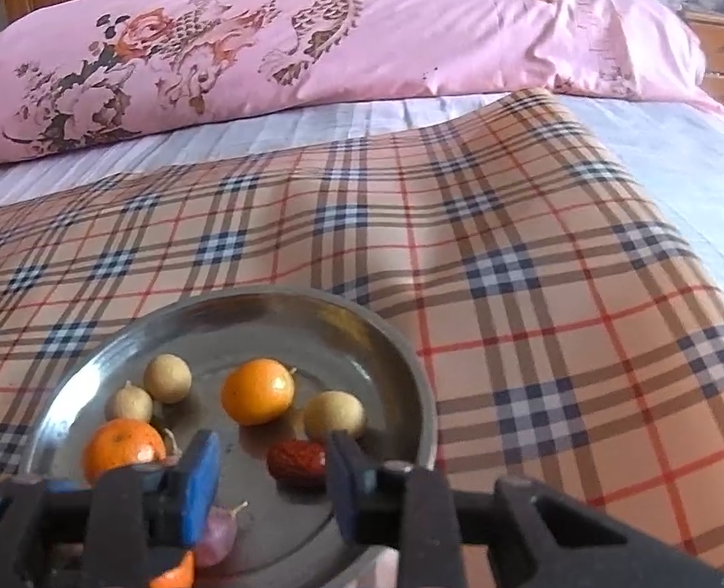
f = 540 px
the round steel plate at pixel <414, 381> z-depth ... 253mm
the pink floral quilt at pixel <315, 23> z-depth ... 752mm
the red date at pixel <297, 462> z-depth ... 238mm
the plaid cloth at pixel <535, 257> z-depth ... 313mm
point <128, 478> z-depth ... 85mm
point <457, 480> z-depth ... 231mm
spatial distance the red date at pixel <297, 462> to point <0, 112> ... 830mm
